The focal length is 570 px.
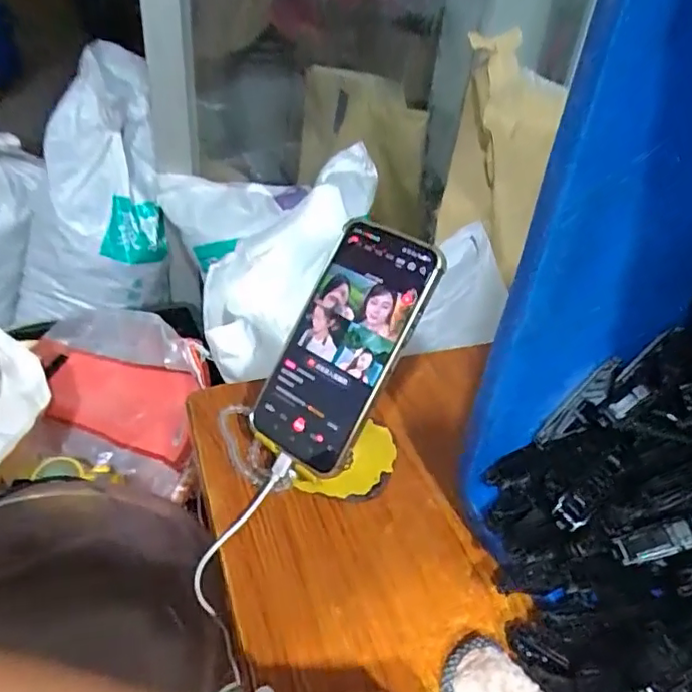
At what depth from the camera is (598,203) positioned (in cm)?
29.2

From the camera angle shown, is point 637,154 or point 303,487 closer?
point 637,154

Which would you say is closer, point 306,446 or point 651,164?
point 651,164

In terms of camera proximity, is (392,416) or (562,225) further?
(392,416)

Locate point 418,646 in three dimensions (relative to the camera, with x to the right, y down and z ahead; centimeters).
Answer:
(4.2, 17.5, 33.5)

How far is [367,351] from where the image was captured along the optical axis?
384 mm

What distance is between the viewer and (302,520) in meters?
0.397

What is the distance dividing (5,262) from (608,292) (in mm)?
1141

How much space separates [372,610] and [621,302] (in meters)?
0.247

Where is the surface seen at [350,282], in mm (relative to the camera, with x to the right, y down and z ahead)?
(3, -44, 400)

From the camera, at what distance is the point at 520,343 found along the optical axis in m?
0.331

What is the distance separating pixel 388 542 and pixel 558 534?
0.362 ft

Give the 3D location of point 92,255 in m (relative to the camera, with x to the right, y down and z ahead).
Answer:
(-0.464, -0.166, 1.052)

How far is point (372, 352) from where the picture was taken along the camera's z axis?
0.382 metres

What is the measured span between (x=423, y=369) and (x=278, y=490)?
204 millimetres

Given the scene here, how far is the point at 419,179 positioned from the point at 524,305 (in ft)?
4.258

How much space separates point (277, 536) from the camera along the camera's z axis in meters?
0.387

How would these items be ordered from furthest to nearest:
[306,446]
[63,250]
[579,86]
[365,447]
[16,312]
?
[16,312] > [63,250] > [365,447] > [306,446] > [579,86]

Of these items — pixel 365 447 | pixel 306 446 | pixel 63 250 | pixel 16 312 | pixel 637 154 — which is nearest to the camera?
pixel 637 154

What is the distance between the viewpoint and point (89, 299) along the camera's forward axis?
1.089 m

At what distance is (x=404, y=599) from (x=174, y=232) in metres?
0.881

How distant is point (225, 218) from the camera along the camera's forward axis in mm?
1025

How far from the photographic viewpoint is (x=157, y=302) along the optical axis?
3.689 ft
